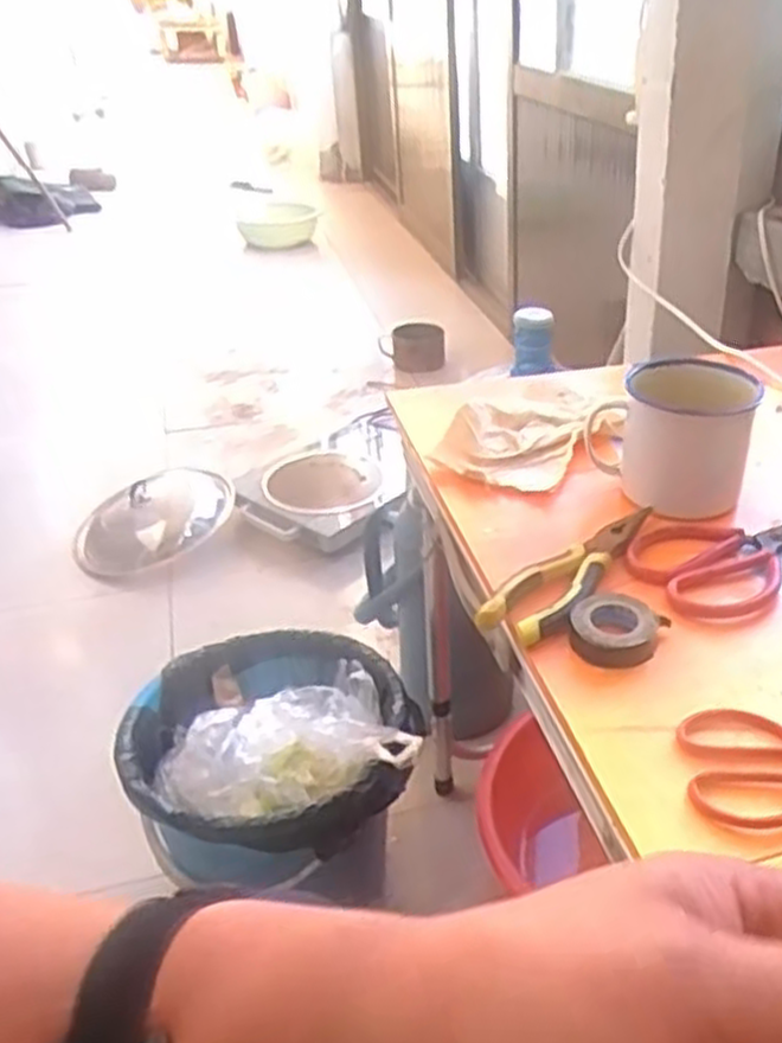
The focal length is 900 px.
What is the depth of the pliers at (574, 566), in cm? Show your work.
Edge pixels: (474, 615), (650, 514)
Real size parallel to the image plane ≈ 14.4 cm
Size in pixels = sqrt((650 - 474)^2 + (615 - 514)^2) = 203 px
Distance from the camera = focal length * real size / size in pixels = 900 * 14.4 / 203 = 63.8 cm
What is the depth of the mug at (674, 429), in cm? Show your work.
Edge pixels: (585, 441), (750, 441)
Real size parallel to the image plane ≈ 13.4 cm
Size in pixels = 750 - 585 = 165 px
Distance from the camera = focal length * real size / size in pixels = 900 * 13.4 / 165 = 73.1 cm
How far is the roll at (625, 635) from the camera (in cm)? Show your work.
Edge pixels: (568, 624), (670, 624)
Real size parallel to the image plane ≈ 6.5 cm
Size in pixels = 670 - 568 = 102 px
Distance from the camera = focal length * real size / size in pixels = 900 * 6.5 / 102 = 57.4 cm
